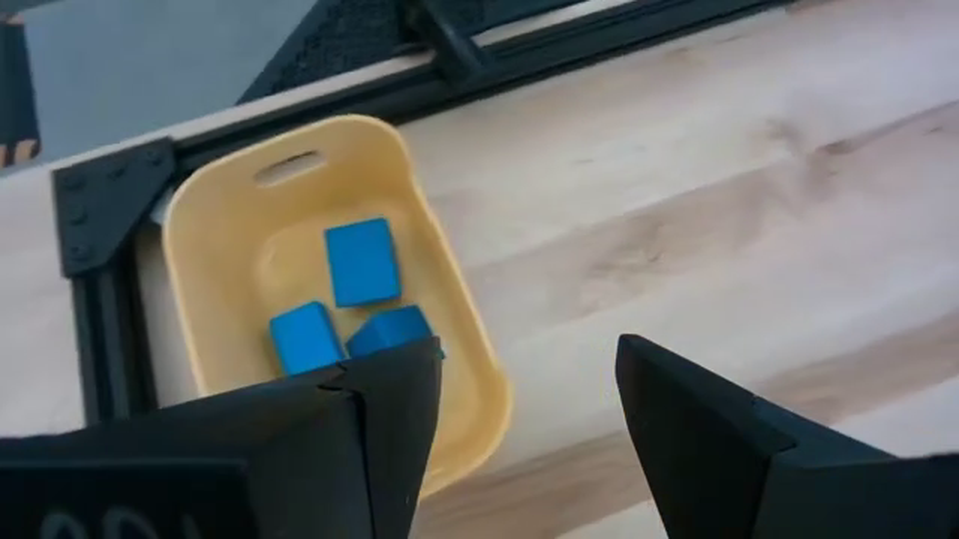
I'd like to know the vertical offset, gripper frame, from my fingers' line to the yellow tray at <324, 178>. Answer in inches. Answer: Up: 0.7 inches.
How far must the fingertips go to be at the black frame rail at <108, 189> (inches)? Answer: Roughly 9.7 inches.
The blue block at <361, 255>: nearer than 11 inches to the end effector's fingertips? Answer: Yes.
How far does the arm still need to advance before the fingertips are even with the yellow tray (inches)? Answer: Roughly 5.7 inches.
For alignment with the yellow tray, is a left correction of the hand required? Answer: Yes.
